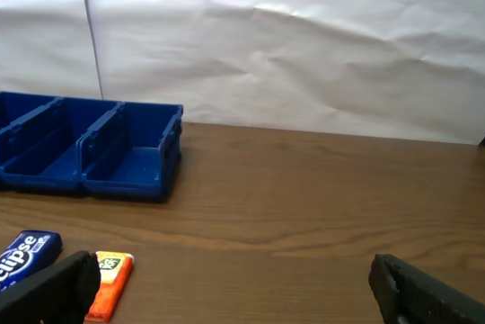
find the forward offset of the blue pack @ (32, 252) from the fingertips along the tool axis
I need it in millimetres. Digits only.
122

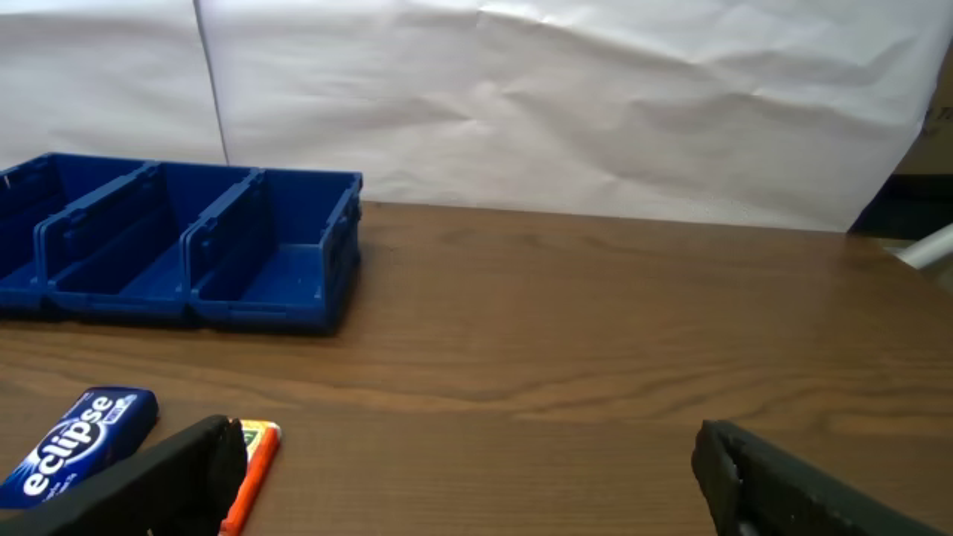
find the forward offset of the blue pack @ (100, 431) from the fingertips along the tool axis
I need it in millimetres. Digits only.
111

